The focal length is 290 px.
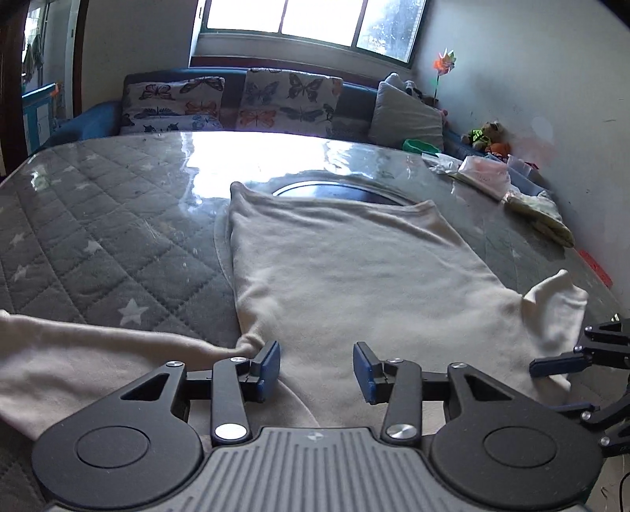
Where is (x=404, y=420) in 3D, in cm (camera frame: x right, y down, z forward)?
(2.2, 3.6, 6.6)

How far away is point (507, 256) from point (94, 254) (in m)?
0.501

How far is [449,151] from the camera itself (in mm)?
1895

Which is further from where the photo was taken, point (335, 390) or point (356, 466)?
point (335, 390)

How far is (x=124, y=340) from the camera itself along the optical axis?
0.151m

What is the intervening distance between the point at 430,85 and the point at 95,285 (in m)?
2.960

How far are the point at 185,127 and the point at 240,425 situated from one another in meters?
1.644

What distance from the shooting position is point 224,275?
0.226 meters

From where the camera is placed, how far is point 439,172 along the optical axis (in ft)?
1.874

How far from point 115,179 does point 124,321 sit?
0.814 feet

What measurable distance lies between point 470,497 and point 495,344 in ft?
0.727

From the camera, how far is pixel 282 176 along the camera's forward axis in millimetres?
385

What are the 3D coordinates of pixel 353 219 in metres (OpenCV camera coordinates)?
(0.041, -0.067, 0.332)

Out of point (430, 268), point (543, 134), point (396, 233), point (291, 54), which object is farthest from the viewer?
point (291, 54)

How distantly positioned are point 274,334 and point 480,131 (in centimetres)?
226.4

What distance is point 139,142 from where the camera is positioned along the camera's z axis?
410 mm

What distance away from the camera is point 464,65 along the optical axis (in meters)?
1.754

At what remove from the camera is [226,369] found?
93mm

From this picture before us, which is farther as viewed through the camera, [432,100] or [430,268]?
[432,100]

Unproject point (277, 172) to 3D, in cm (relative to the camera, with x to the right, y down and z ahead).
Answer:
(-5.7, -14.8, 39.2)

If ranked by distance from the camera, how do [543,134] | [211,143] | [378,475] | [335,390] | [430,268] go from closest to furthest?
[378,475] → [335,390] → [430,268] → [211,143] → [543,134]

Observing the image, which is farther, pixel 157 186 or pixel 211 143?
pixel 211 143

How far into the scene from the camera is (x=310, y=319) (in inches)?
8.05
